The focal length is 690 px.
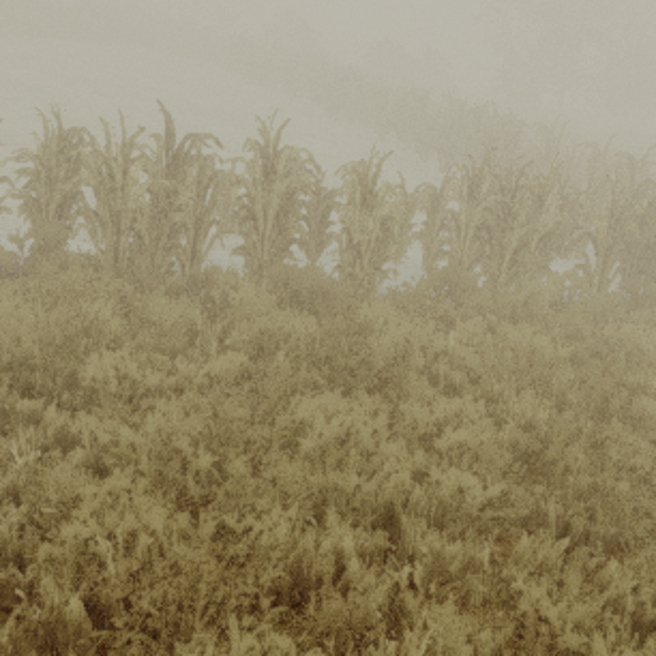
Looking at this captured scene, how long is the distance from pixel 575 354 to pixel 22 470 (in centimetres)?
531

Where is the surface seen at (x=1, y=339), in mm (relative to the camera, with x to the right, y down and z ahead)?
(-2285, 37, 5618)

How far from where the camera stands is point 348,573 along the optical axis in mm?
4137

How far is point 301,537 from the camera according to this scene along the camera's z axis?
448 centimetres

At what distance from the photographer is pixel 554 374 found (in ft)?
20.7

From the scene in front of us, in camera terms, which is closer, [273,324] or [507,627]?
[507,627]

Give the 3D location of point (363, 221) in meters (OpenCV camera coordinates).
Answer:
(0.45, -1.25, 7.94)

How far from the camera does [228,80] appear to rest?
31.6 m

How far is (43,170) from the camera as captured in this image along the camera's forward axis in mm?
8293

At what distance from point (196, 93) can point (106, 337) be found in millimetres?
22352

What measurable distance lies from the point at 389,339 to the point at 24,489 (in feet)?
9.82

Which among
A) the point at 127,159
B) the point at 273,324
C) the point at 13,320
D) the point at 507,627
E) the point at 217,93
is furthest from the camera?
the point at 217,93

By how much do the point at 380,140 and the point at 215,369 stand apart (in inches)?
668

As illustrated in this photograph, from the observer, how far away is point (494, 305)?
8033mm

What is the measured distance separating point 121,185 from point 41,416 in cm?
284

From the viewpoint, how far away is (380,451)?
4.81m

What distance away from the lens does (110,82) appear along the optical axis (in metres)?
25.5

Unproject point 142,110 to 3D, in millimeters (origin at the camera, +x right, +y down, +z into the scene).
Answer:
(-5349, -6607, 21437)

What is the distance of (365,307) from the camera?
22.2 feet

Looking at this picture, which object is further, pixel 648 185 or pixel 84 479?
pixel 648 185

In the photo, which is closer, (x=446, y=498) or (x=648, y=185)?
(x=446, y=498)

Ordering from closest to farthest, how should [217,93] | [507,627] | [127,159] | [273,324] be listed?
[507,627] < [273,324] < [127,159] < [217,93]
